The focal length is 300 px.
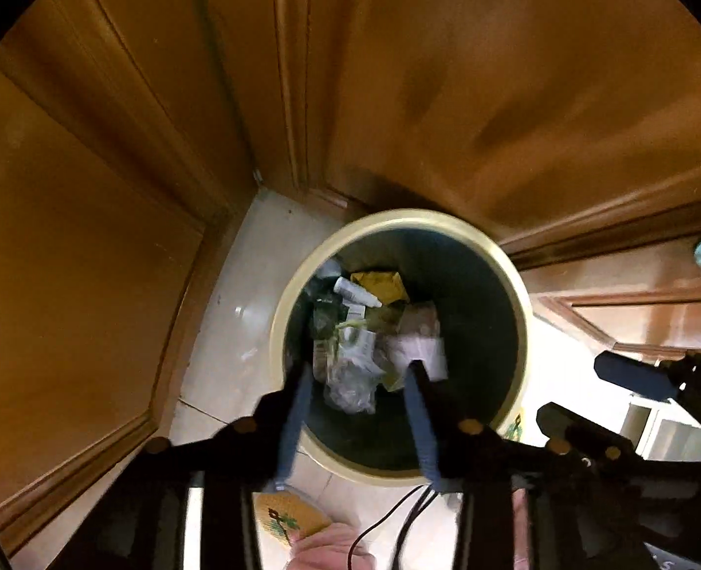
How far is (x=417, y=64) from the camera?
0.12 metres

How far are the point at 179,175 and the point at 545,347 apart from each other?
2.059 feet

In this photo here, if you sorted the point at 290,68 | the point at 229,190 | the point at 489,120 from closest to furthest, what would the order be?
the point at 489,120, the point at 290,68, the point at 229,190

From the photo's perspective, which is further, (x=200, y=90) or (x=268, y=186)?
(x=268, y=186)

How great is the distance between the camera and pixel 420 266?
12.92 inches

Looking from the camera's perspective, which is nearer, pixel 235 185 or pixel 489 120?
pixel 489 120

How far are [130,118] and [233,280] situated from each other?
31.4cm

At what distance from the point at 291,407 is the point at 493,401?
0.24m

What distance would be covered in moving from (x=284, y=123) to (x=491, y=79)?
17.8 cm

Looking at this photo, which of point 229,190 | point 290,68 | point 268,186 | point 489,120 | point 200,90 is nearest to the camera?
point 489,120

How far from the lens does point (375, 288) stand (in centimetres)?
36.9

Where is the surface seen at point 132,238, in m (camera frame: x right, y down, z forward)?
(-0.177, -0.039, 0.198)

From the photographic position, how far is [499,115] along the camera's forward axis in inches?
5.03

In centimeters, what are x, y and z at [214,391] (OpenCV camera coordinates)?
(-21.3, 16.4, 41.7)

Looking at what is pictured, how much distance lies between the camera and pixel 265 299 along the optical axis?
43.4cm

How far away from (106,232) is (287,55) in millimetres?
170

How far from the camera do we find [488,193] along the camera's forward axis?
20.0cm

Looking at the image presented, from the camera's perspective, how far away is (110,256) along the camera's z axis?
0.18 meters

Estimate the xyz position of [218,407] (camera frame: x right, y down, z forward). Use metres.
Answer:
(-0.208, 0.192, 0.417)

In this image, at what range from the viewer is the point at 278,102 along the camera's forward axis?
200 mm

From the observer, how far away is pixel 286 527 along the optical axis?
0.37 m

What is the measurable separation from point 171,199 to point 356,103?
0.591ft

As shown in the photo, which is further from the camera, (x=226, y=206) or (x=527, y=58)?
(x=226, y=206)
